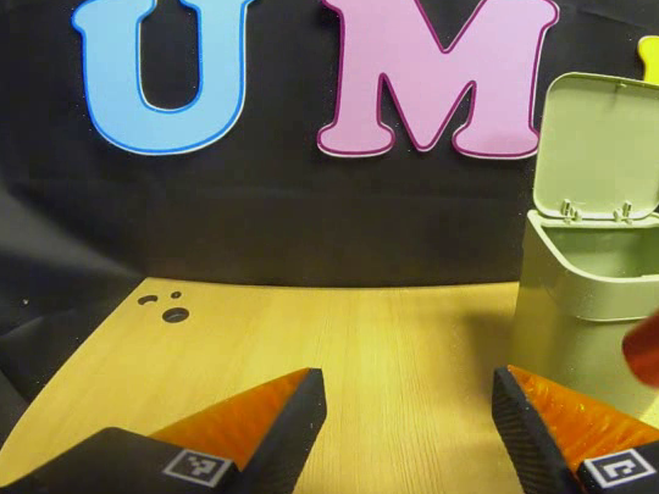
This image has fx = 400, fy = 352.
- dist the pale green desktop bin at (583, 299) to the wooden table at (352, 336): 0.418 m.
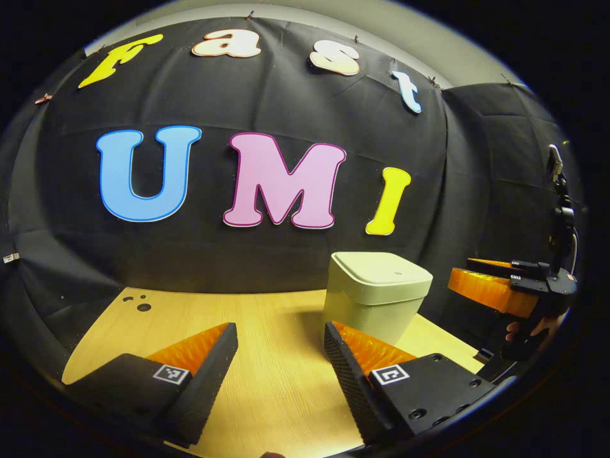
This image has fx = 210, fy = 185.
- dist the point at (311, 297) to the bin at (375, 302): 0.444 m.
